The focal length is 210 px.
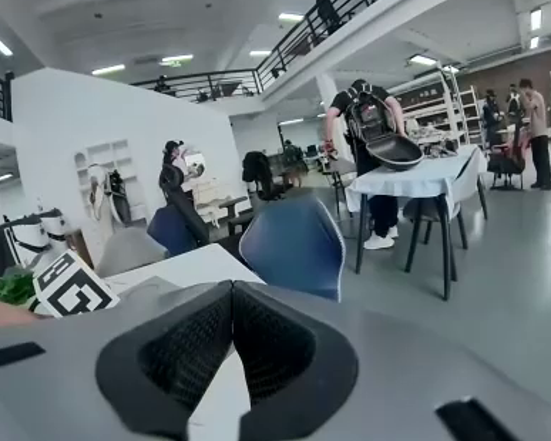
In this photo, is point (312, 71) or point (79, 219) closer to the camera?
point (79, 219)

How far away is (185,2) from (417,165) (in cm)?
616.8

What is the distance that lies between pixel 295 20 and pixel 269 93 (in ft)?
9.798

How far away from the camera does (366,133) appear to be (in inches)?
62.52

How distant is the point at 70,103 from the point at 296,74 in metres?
4.279

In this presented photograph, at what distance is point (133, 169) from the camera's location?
9.242ft

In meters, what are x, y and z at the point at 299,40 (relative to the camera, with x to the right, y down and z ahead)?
(0.677, -3.799, 3.687)

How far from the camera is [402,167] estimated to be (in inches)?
51.01

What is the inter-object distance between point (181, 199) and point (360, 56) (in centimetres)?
372.5

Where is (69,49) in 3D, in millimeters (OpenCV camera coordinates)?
(-5433, -4447, 2954)

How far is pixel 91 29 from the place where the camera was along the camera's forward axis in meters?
2.803

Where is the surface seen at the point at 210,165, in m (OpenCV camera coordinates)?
(-1.094, -0.912, 3.417)

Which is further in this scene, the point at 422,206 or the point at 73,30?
the point at 73,30

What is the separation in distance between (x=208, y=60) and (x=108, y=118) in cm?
534.7

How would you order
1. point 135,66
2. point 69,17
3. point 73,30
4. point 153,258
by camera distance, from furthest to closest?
point 135,66 → point 73,30 → point 69,17 → point 153,258

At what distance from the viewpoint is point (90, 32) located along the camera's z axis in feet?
9.357

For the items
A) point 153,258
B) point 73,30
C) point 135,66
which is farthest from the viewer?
point 135,66

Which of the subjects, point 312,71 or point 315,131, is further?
point 315,131

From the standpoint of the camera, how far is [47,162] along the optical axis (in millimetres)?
2122

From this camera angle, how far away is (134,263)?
44.39 inches

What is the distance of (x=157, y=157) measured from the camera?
9.771 feet

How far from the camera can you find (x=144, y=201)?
2.962 meters

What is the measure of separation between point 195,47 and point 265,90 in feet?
10.385
